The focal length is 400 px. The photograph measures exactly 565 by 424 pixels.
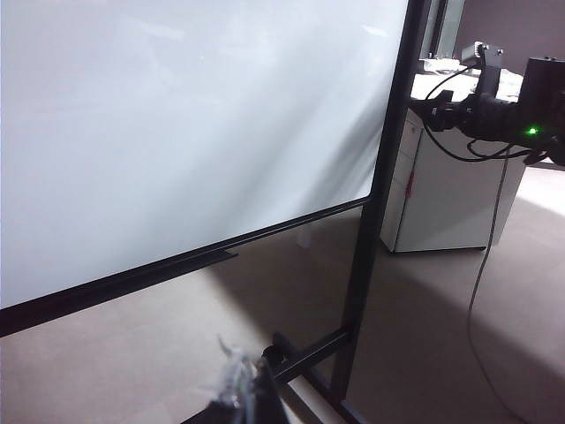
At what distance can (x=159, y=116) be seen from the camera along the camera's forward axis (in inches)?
16.88

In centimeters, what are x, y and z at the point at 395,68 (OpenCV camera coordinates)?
(16.8, -22.9, 63.7)

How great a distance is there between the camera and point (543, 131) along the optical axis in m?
0.500

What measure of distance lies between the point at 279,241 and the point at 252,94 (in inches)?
55.70

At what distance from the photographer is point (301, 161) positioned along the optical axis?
59.3 centimetres

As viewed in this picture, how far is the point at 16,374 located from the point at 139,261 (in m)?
0.981

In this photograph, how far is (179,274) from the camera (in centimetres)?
51.0

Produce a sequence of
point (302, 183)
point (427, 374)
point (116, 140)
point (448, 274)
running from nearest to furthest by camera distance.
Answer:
point (116, 140) < point (302, 183) < point (427, 374) < point (448, 274)

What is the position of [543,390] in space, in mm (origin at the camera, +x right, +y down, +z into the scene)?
(769, 540, 1217)

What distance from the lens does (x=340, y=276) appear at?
1.673 metres

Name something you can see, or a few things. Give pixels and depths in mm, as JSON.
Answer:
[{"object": "floor", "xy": [132, 353], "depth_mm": 1249}]

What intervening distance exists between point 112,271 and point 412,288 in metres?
1.374

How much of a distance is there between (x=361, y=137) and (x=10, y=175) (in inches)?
18.95

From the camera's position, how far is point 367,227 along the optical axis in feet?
2.605

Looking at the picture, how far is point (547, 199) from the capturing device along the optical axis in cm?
252.1

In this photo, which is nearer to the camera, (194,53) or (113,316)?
(194,53)

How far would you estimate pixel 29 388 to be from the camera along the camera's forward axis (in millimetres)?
1112

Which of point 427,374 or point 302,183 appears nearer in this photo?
point 302,183
